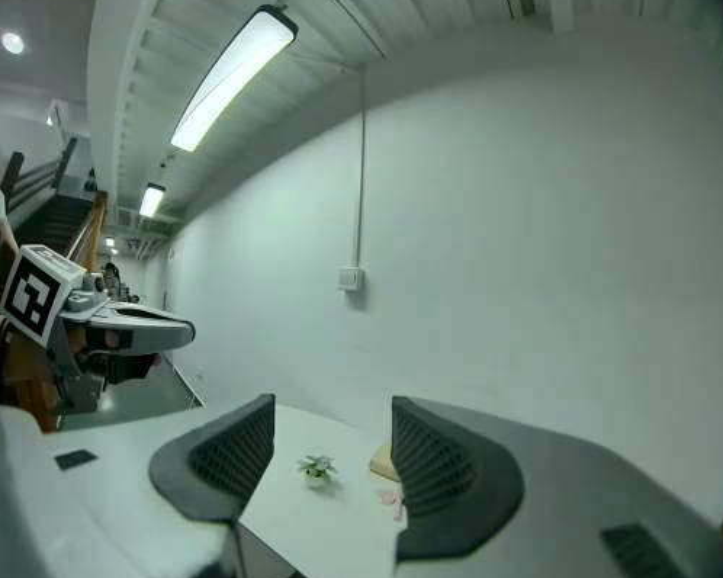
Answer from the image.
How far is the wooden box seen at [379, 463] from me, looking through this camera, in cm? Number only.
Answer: 54.3
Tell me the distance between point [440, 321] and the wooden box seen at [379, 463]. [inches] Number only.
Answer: 18.4
